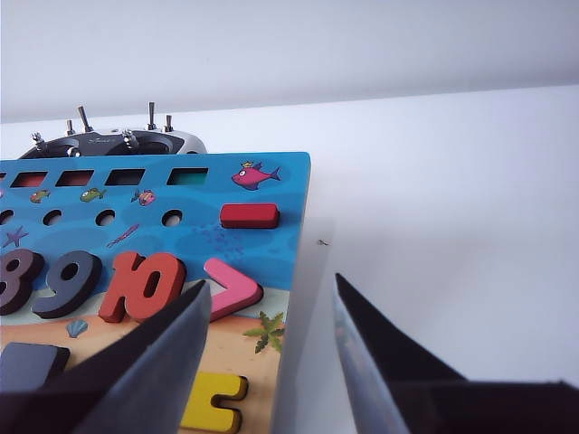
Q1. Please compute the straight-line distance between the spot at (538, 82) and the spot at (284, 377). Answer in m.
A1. Approximately 0.491 meters.

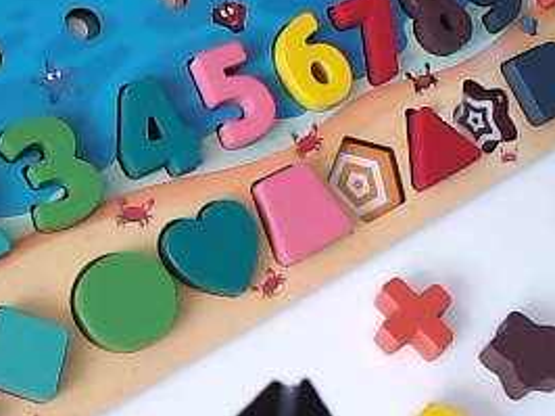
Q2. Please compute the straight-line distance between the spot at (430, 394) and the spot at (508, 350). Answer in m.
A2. Approximately 0.035 meters.

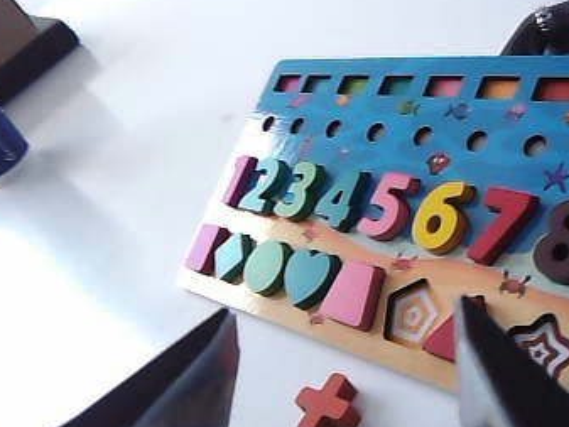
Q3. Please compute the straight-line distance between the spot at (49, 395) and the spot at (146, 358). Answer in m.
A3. Approximately 0.073 meters.

